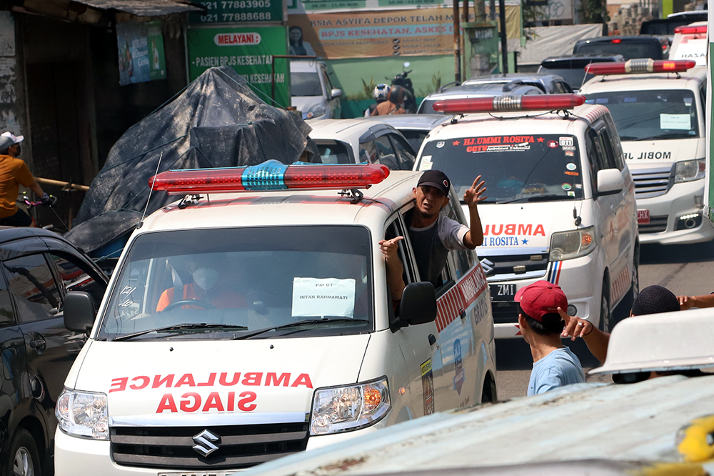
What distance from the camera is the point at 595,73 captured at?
86.5 ft

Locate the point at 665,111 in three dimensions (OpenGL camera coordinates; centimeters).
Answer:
(413, 170, -2494)

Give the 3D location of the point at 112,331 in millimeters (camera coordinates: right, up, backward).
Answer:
(-1242, -477, -9461)

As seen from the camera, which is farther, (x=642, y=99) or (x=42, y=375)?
(x=642, y=99)

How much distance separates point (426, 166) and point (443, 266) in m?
6.82

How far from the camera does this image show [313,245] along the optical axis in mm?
9641

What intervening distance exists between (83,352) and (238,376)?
1179 mm

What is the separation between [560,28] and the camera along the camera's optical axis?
77437 millimetres

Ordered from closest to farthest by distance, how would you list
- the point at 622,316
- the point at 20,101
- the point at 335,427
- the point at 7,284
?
the point at 335,427 < the point at 7,284 < the point at 622,316 < the point at 20,101

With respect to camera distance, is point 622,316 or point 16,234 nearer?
point 16,234

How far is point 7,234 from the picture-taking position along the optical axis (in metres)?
11.7

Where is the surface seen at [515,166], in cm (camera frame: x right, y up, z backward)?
(147, 66, -1728)

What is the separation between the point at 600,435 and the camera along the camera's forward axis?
3424 millimetres

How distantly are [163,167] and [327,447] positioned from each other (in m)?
16.0

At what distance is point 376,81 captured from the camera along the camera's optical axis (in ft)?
186

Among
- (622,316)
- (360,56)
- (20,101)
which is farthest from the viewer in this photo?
(360,56)

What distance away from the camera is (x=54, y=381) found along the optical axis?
1152 centimetres

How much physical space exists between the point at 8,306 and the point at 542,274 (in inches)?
235

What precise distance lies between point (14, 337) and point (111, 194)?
9.67 meters

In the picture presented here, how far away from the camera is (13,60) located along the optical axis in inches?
907

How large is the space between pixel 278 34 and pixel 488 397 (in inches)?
764

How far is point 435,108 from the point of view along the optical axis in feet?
60.6

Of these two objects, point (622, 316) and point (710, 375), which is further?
point (622, 316)
